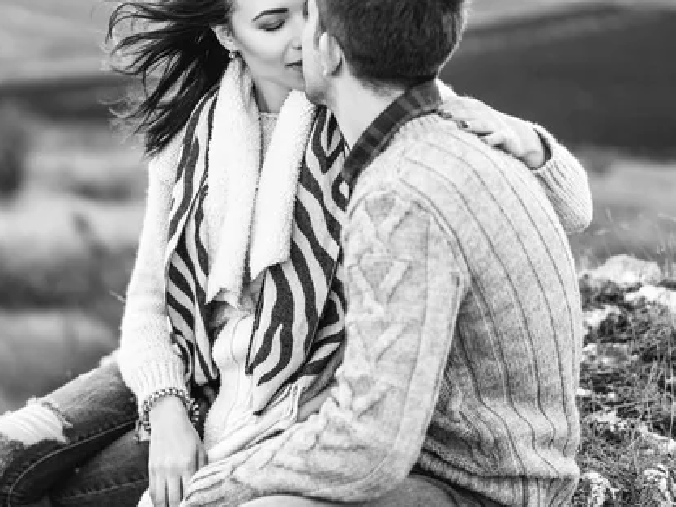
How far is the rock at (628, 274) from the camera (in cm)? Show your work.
Opposite edges: (583, 272), (662, 272)
Physical span ≈ 25.6 cm
Span in the image = 662 - 583 = 79 px
Focal length ≈ 1240 px
Distance from the camera = focal length · physical span / span in the image = 1240 · 25.6 / 79 = 401.8 cm
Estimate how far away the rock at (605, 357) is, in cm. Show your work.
Opposite edges: (582, 356), (634, 356)
Physical span ≈ 15.1 cm
Span in the image = 634 - 582 = 52 px
Distance from the camera = focal length · physical span / span in the image = 1240 · 15.1 / 52 = 360.1 cm
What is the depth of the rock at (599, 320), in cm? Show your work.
Opposite edges: (583, 326), (621, 311)
Physical span ≈ 12.3 cm
Span in the image = √((621 - 583)² + (326 - 311)²) = 41 px
Distance from the camera = focal length · physical span / span in the image = 1240 · 12.3 / 41 = 372.0 cm
